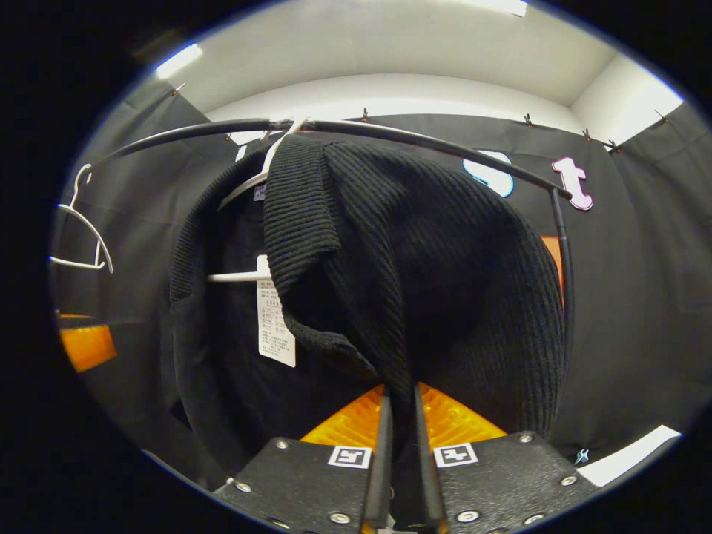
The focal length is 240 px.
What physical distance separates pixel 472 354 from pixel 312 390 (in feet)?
0.427

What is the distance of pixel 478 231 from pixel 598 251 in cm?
96.7

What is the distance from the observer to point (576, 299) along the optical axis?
0.571 m

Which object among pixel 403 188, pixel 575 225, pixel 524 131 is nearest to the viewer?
pixel 403 188

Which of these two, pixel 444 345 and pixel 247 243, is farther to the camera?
pixel 247 243

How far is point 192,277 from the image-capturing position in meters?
0.192

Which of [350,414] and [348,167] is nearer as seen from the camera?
[350,414]

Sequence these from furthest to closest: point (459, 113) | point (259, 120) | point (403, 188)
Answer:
point (459, 113)
point (259, 120)
point (403, 188)

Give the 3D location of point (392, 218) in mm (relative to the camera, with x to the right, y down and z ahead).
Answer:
(20, -31, 128)

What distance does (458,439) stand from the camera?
0.064m

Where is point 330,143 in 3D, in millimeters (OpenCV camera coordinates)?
(-21, -96, 144)

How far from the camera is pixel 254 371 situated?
0.665ft

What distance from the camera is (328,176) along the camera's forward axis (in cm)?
13.5

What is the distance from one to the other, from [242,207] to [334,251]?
0.158m

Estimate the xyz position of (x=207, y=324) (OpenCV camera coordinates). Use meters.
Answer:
(-0.150, 0.061, 0.196)

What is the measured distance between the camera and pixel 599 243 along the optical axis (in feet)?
1.834

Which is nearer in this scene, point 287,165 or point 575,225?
point 287,165

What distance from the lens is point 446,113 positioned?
90.3 cm

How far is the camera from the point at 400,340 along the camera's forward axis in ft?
0.402

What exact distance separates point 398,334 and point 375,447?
0.070 metres

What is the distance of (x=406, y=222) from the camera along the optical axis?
131 millimetres

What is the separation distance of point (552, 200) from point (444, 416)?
410 mm
